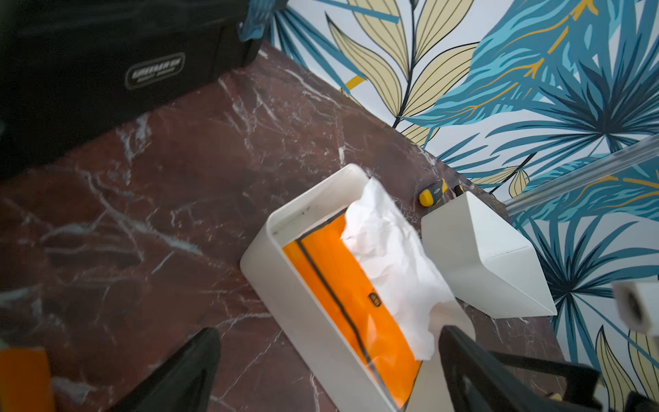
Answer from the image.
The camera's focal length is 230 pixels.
**Need to know: does aligning with the screwdriver at x=431, y=193 require a leftward move of the jaws?**
no

**How far past the fingertips, in the pointing direction, is the tissue paper at x=393, y=258?**
approx. 10.6 centimeters

**how far forward along the approach axis is the screwdriver at x=431, y=193 relative to the finger tips**
approx. 36.3 centimeters

**What lateral offset do the fingertips have to make up to be aligned with the tissue paper at x=393, y=258?**
5.9 centimeters to the right

